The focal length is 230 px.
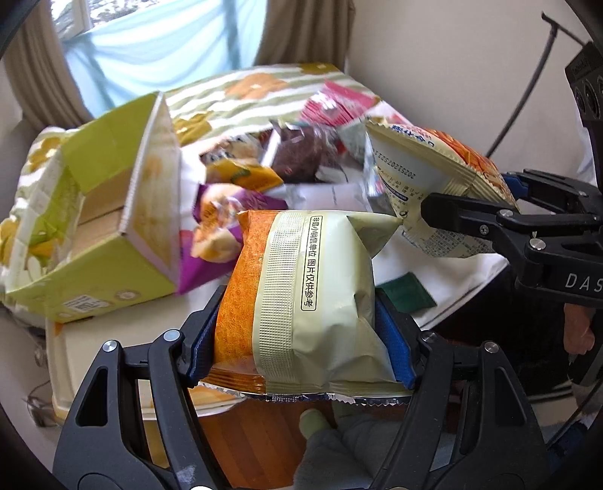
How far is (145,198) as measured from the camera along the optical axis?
177 mm

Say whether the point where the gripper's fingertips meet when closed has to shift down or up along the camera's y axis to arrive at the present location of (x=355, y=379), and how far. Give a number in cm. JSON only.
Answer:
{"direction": "down", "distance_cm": 2.3}

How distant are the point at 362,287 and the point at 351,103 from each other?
1.141ft

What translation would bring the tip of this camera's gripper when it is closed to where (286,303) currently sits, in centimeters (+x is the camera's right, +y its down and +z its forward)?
(-0.5, -0.9, -5.1)

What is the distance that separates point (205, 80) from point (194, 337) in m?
1.273

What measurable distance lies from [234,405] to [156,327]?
12.0 cm

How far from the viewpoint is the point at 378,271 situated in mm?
255

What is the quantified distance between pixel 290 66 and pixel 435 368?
1381 mm

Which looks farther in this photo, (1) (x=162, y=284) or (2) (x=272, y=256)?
(1) (x=162, y=284)

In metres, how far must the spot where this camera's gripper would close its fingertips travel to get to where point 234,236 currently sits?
0.086

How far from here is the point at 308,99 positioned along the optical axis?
0.836 metres

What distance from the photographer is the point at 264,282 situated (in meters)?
0.087

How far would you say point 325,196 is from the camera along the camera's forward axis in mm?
271

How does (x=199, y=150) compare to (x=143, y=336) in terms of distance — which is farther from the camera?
(x=199, y=150)

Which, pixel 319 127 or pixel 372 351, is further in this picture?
pixel 319 127

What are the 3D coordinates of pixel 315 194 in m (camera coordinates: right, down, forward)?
(0.016, -0.043, 0.275)

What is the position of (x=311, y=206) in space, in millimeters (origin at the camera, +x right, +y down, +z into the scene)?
(11, -28, 269)

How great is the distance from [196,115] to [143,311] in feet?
2.713

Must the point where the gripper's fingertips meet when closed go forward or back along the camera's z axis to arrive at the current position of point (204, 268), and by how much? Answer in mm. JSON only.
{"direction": "forward", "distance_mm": 53}

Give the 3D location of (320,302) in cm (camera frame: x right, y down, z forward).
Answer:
(0.6, 2.5, 7.7)

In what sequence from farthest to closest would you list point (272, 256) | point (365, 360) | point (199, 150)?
point (199, 150) > point (272, 256) > point (365, 360)

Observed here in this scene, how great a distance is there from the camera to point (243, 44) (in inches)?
43.04

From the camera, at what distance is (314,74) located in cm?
99.0

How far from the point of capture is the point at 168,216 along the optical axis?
235 mm

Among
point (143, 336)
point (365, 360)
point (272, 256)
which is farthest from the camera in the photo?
point (143, 336)

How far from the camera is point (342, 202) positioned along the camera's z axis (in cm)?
26.6

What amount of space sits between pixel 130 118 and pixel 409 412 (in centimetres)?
47.8
